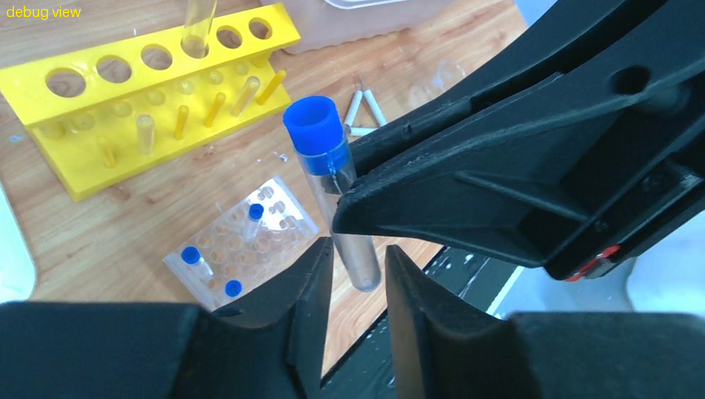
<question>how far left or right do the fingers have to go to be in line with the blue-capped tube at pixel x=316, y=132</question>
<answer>0.8 cm to the left</answer>
